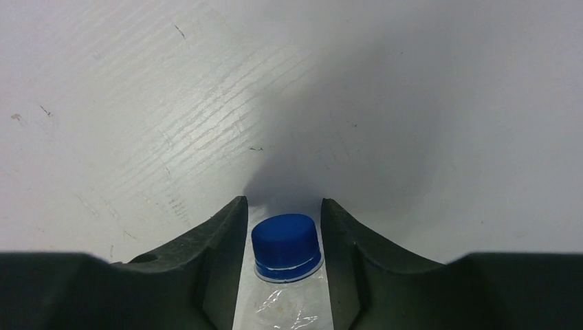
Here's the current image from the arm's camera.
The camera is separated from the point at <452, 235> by 15 centimetres.
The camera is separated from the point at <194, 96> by 14 centimetres.
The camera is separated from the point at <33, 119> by 15 centimetres.
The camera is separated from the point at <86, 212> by 16 centimetres.
